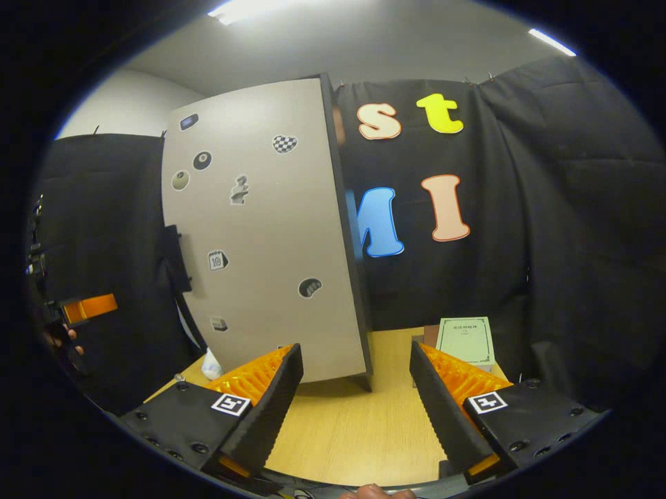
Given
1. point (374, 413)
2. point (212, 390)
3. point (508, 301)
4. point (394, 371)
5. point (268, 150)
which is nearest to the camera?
point (212, 390)

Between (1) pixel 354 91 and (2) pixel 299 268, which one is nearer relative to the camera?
(2) pixel 299 268

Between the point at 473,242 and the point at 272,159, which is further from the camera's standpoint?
the point at 473,242

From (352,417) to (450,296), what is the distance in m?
0.77

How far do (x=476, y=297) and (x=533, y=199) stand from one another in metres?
0.59

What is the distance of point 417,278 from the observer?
94.0 centimetres

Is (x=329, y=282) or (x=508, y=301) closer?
(x=329, y=282)

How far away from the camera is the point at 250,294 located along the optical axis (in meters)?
0.40

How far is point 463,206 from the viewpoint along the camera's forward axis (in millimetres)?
845

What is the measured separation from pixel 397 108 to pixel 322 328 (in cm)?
111.8

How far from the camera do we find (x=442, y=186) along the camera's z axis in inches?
33.49

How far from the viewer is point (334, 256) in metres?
0.36

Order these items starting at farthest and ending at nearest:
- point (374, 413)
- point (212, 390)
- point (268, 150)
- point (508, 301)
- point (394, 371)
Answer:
point (508, 301), point (394, 371), point (374, 413), point (268, 150), point (212, 390)

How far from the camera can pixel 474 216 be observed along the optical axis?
0.84 metres

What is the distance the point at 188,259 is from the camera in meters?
0.39

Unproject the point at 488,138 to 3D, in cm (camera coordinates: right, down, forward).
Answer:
(72.3, -62.3, 73.9)

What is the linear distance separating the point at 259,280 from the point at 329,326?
0.17 m

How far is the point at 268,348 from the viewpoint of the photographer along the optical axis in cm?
43.0

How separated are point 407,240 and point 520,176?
645 millimetres

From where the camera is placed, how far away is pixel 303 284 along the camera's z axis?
0.39 m

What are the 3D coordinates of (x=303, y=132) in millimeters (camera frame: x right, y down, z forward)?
(-55, -225, 324)

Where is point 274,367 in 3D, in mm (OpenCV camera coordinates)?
(-37, 79, 111)

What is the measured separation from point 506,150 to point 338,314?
42.84 inches
